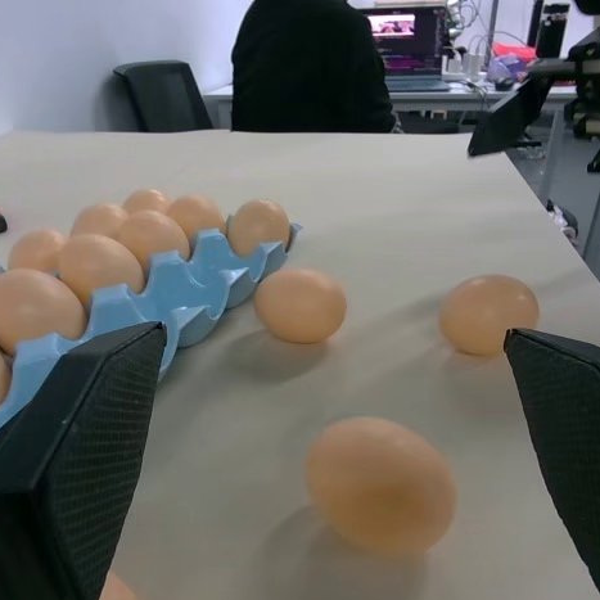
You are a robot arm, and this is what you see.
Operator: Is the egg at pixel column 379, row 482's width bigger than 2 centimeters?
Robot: yes
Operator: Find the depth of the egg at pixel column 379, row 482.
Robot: Its depth is about 15 centimeters.
